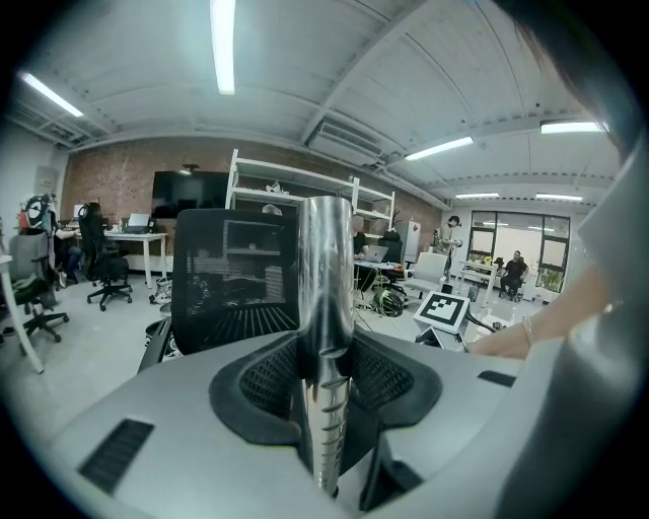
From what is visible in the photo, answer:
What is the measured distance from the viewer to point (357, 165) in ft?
11.092

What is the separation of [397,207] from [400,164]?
124.8 centimetres

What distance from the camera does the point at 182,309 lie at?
33.5 centimetres

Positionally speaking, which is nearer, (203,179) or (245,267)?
(245,267)

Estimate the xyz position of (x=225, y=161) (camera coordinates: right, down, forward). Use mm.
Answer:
(-1771, -1765, 2277)

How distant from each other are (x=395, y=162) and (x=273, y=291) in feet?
13.036

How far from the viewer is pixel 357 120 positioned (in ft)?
7.086

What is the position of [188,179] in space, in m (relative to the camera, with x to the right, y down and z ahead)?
(-2.022, -1.177, 1.733)

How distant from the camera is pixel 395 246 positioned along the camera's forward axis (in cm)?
306.7

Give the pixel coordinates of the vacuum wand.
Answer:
[327,294]

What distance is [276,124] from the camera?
7.693 feet

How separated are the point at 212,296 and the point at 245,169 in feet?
8.447

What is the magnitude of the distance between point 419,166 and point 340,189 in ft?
8.094

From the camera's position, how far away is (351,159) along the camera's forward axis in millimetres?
3085

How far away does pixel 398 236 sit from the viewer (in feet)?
10.139

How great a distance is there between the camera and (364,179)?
3.646m

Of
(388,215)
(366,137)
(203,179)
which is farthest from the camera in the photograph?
(388,215)
